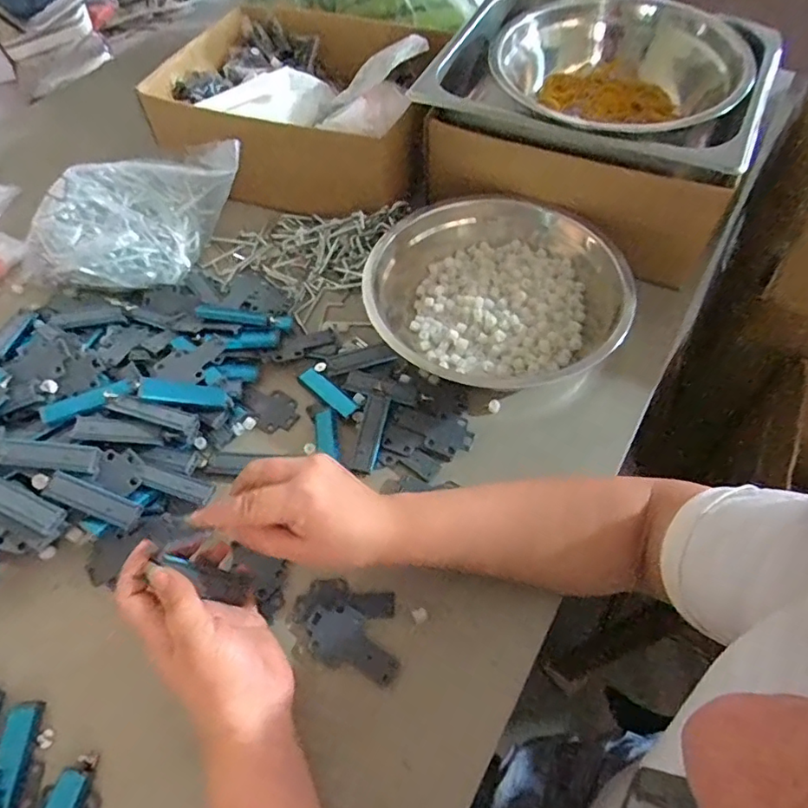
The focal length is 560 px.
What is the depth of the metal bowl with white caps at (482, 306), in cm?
54.9
